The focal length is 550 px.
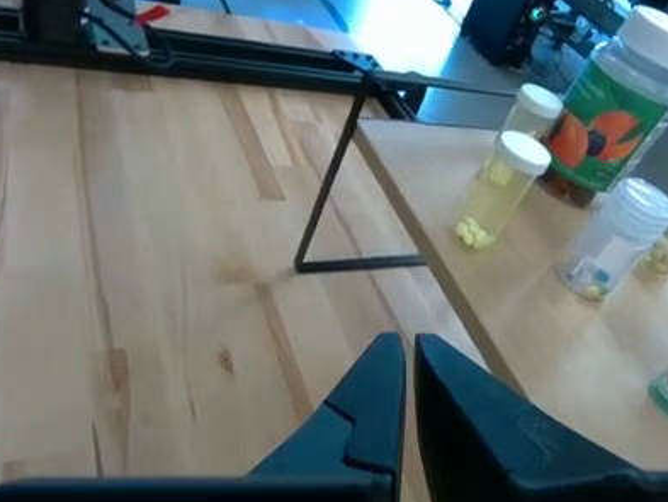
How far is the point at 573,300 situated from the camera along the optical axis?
0.286 m

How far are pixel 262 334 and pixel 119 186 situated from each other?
0.180 metres

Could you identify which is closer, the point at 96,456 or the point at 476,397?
the point at 476,397

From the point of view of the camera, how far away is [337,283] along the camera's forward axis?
45.5 centimetres

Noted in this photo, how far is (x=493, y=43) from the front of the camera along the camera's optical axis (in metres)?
3.332

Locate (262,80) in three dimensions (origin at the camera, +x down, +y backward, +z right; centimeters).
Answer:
(-19.5, -64.7, -8.1)

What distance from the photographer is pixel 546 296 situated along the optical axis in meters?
0.281

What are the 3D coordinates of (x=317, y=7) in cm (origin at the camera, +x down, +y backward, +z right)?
(-138.2, -319.4, -9.2)

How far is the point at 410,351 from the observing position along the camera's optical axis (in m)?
0.410

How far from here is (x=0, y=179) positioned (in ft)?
1.425

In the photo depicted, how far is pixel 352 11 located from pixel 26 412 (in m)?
3.370

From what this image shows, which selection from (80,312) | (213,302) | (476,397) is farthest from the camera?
(213,302)

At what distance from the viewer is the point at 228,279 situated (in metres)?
0.424

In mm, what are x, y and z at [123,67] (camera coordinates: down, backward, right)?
(-188, -586, -216)

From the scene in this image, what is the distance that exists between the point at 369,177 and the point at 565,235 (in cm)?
27.9

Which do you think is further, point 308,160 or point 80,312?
point 308,160

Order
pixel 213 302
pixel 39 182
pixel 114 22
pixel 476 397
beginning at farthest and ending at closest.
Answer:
pixel 114 22 → pixel 39 182 → pixel 213 302 → pixel 476 397

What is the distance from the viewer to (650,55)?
0.301 meters

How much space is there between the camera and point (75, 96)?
537mm

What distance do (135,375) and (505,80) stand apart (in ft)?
10.633

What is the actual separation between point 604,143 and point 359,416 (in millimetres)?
316

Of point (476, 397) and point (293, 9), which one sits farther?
point (293, 9)

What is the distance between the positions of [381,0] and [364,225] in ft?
11.456
